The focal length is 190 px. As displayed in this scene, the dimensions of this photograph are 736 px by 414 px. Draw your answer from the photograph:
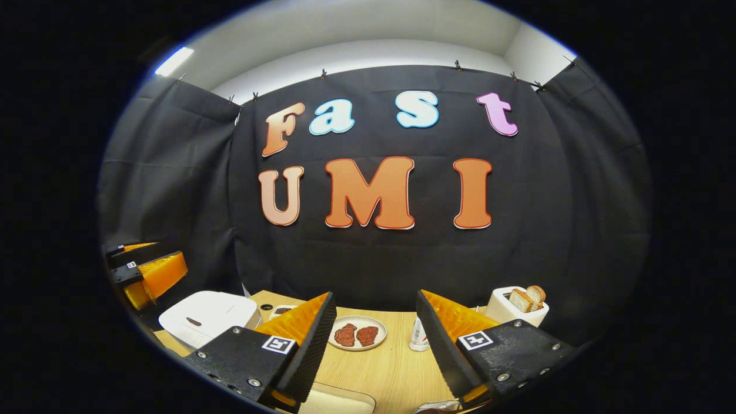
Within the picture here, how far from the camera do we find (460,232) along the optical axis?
687 mm

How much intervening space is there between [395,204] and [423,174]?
0.568 ft

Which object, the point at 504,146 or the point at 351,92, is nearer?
the point at 504,146

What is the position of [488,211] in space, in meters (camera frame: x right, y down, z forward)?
(0.492, 0.021, 0.659)

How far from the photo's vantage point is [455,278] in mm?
687

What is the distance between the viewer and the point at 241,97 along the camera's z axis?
85.1cm

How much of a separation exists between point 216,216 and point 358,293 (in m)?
0.96

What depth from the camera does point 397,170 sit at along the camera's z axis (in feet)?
2.40

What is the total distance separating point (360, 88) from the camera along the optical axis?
29.76 inches

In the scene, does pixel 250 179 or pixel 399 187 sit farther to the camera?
pixel 250 179

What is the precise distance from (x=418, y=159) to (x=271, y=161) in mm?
717

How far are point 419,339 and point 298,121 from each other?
1.11m

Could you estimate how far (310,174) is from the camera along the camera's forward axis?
81.4 centimetres

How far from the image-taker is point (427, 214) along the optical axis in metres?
0.72

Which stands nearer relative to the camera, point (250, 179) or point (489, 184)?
point (489, 184)

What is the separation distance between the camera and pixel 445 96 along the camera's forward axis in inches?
26.88

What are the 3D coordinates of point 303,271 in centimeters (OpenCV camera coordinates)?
(-31.7, 35.6, 84.1)
